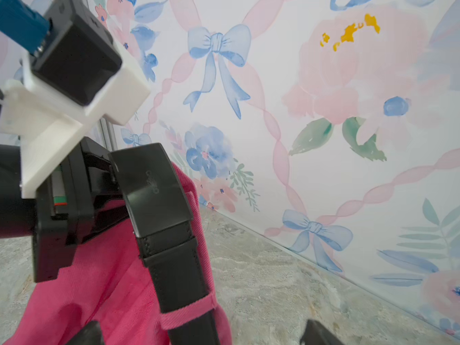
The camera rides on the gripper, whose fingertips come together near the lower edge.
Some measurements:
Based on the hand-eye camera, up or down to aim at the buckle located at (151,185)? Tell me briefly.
Up.
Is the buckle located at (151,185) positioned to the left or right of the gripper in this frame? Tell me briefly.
Looks like left.
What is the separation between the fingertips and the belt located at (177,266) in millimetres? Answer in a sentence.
It's 63 mm.
